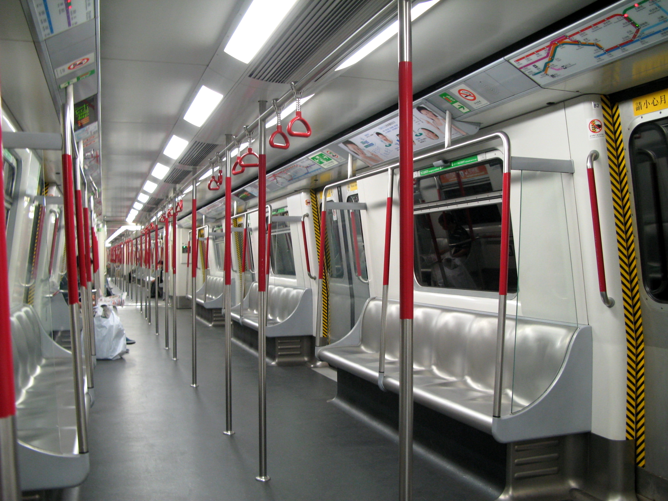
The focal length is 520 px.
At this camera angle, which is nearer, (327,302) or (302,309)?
(327,302)

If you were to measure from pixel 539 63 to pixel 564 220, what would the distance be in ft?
3.23

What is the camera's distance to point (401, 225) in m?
1.85

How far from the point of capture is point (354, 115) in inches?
192

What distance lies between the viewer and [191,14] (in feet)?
9.80

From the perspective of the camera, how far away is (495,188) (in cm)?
425

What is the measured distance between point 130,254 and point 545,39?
20.9 m

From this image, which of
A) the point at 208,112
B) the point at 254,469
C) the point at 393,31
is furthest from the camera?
the point at 208,112

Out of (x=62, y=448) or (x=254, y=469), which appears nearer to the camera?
(x=62, y=448)

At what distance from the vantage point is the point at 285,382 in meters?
6.17

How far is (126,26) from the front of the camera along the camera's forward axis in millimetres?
3141

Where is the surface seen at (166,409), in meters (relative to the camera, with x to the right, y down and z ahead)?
(-1.67, 1.58, 5.16)

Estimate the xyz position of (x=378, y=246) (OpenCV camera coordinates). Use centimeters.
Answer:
(52, -5, 614)

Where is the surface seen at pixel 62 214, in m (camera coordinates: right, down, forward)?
(-1.58, -0.21, 3.02)

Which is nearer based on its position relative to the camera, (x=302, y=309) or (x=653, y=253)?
(x=653, y=253)

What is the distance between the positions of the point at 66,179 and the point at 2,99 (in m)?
2.55

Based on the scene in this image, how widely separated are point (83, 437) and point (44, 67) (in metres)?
2.51

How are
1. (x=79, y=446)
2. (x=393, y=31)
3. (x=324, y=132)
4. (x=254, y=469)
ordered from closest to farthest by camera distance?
(x=79, y=446)
(x=393, y=31)
(x=254, y=469)
(x=324, y=132)

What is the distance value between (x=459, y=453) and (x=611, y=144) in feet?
7.63

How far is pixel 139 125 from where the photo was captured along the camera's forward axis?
5520mm

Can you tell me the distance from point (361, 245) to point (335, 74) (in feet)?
9.70

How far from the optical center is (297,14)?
277 cm

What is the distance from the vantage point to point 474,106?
3684mm
